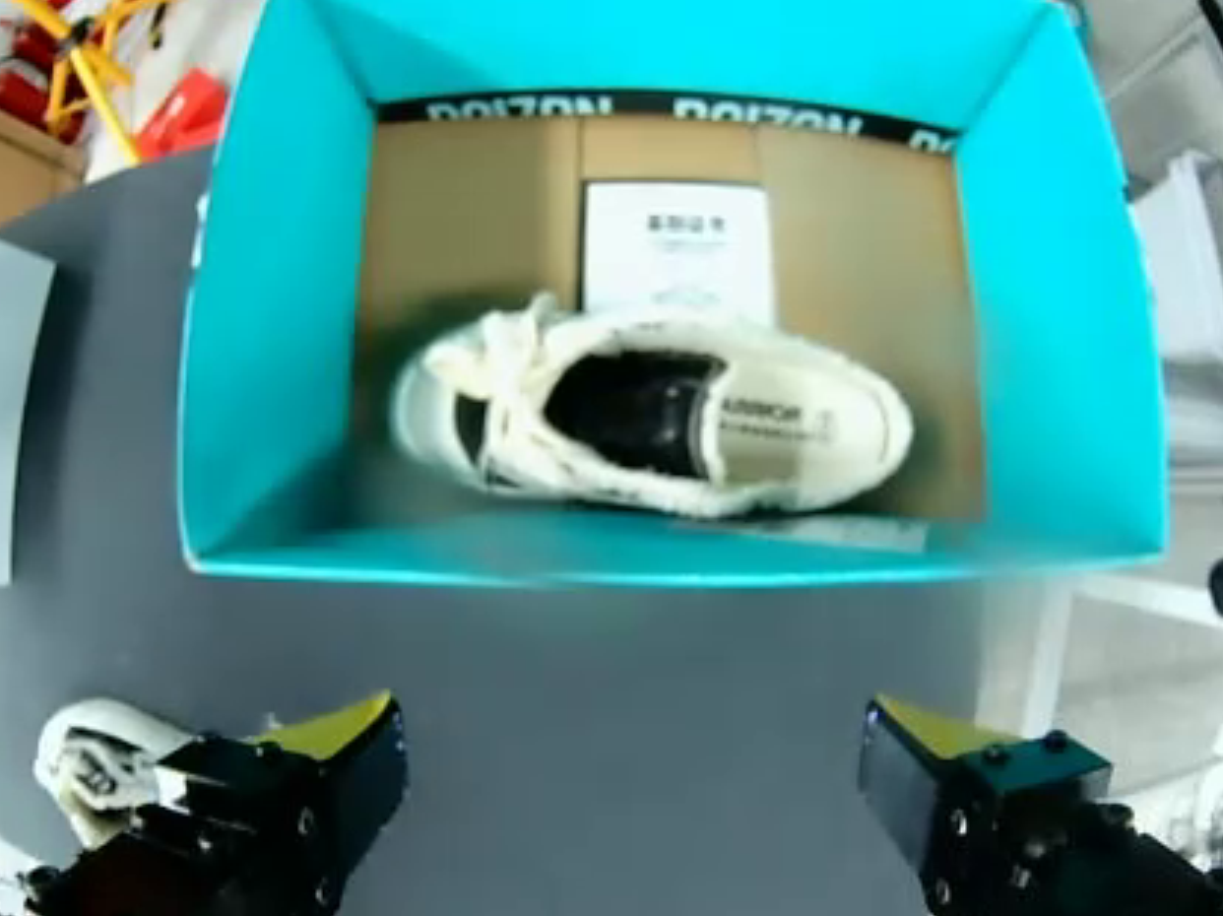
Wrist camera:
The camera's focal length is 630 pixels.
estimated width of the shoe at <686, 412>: 8.5 centimeters
